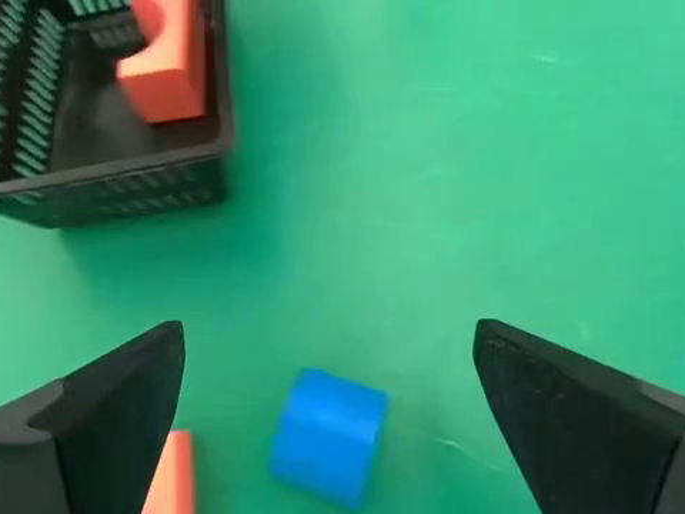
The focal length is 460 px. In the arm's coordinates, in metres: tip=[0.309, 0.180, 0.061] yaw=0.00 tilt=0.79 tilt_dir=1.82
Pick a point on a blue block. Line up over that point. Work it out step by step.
Blue block: pixel (327, 433)
Going straight down, the gripper lands at: (353, 377)
Gap right in the image ≈ -0.008 m
Gap up in the image ≈ -0.020 m
Image right, in the arm's axes = (cos(yaw), sin(yaw)) = (cos(0.00), sin(0.00)) = (1.000, 0.000)
Image up, in the arm's axes = (-sin(yaw), cos(yaw)) = (0.000, 1.000)
Move = gap right × image right + gap up × image up = -0.008 × (1.000, 0.000) + (-0.020) × (0.000, 1.000) = (-0.008, -0.020) m
Goal = tip + move = (0.309, 0.180) + (-0.008, -0.020) = (0.301, 0.160) m
Length of the move = √((-0.008)² + (-0.020)²) = 0.022 m
Lined up to begin with (within 0.02 m)? 0.022 ≥ 0.02, so no
